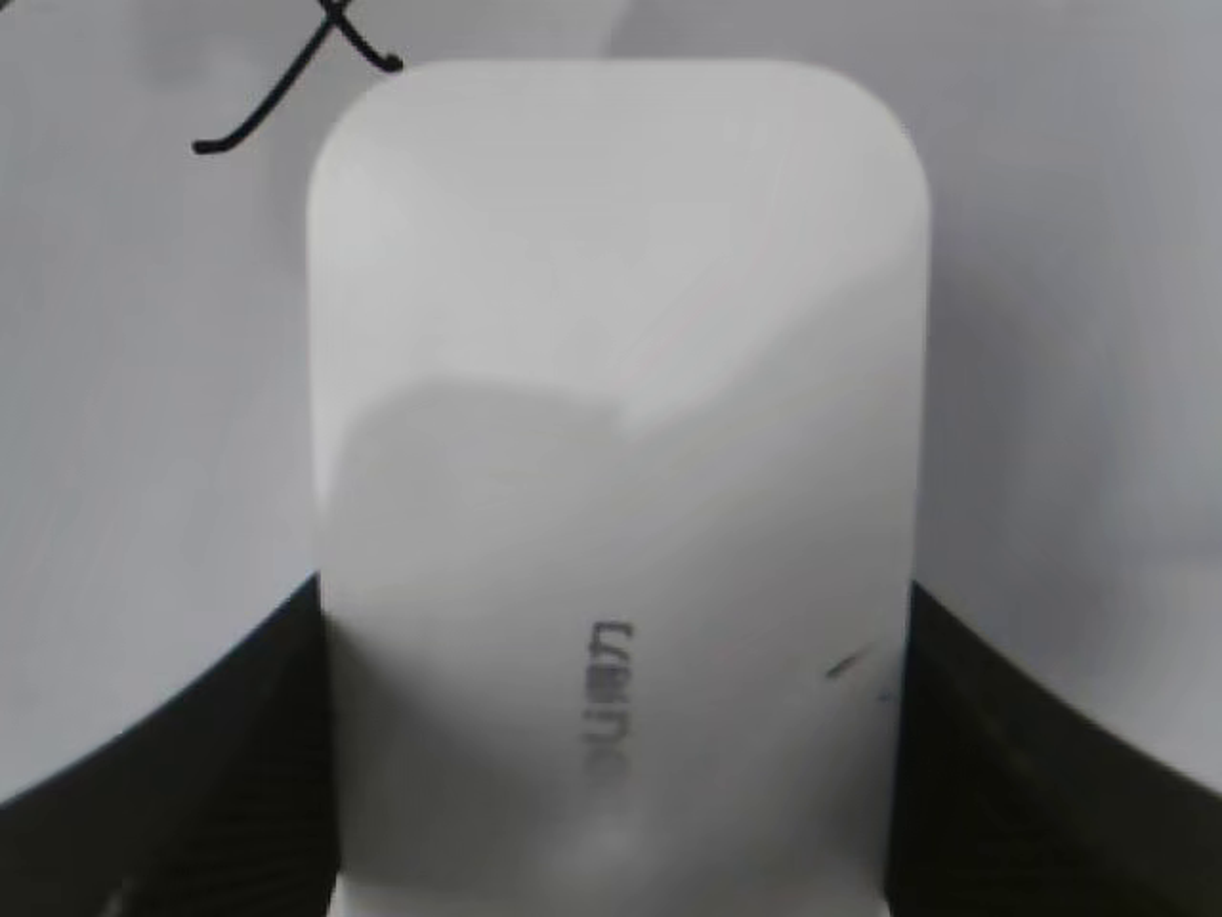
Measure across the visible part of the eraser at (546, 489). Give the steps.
Real size ≈ 6.1 cm
Edge pixels: (316, 489), (917, 489)
Size in the image = 917 - 316 = 601 px
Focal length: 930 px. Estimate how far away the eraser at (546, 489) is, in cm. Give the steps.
Distance from the camera = focal length * real size / size in the image = 930 * 6.1 / 601 = 9.4 cm
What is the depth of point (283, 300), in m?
0.163
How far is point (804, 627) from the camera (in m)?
0.095
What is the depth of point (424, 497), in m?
0.094
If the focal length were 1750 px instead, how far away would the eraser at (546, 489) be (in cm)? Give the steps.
Distance from the camera = focal length * real size / size in the image = 1750 * 6.1 / 601 = 17.8 cm
